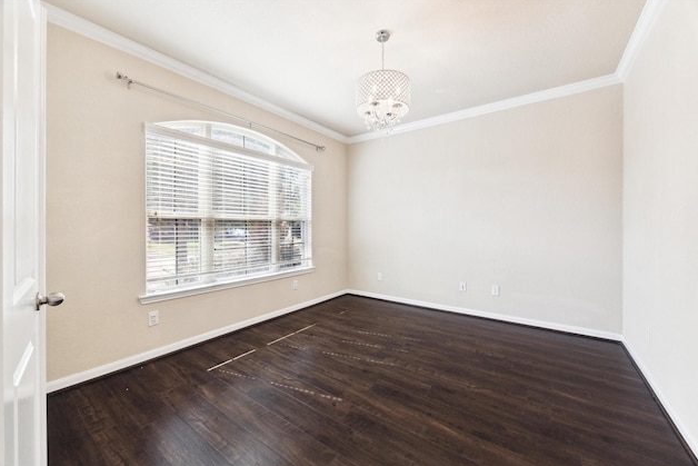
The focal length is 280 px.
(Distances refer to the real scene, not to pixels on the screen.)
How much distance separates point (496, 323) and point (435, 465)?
2498 mm

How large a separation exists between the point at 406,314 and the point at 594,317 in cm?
206

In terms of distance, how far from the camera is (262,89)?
3230 millimetres

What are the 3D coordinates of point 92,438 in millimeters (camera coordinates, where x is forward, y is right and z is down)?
(1625, -1474, 1184)

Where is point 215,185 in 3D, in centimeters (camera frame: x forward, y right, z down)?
(304, -144, -51)

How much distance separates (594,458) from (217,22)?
12.2 ft

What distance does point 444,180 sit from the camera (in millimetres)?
3974

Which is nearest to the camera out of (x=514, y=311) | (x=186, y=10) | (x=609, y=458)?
(x=609, y=458)

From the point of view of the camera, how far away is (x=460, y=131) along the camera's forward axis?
3830 mm

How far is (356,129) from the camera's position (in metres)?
4.54

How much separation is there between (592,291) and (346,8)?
11.9 ft

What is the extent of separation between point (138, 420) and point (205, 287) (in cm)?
134

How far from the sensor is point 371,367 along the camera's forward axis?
2.44m

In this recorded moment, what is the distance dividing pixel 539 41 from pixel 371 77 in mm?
1489

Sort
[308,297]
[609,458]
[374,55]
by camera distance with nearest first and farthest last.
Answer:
[609,458] < [374,55] < [308,297]

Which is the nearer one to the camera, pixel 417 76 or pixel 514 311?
pixel 417 76

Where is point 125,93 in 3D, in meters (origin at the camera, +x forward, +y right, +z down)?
(2.41, -1.91, -1.18)

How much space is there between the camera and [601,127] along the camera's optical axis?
2.95m

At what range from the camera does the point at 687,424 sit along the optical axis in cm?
156

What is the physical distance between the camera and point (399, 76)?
2.25m

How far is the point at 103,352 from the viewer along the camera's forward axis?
90.0 inches

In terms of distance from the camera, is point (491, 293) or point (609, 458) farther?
point (491, 293)

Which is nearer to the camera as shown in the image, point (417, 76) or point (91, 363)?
point (91, 363)
